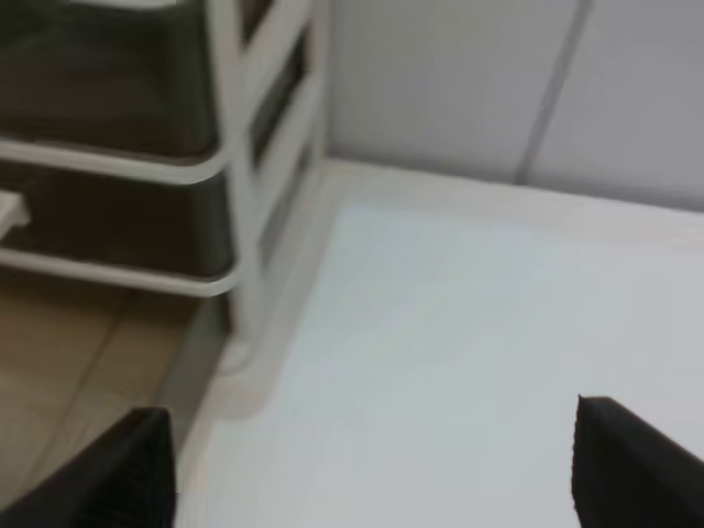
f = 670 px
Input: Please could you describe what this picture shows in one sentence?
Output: A blurry view shows a plain white surface next to a pale frame with rails and dark panels on the left, with a light grey wall behind and dark gripper fingers at the bottom corners.
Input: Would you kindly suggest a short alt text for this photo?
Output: White surface beside a pale slatted frame
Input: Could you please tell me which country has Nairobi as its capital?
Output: Kenya
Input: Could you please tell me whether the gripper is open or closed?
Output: Open
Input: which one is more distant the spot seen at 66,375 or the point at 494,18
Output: The point at 494,18
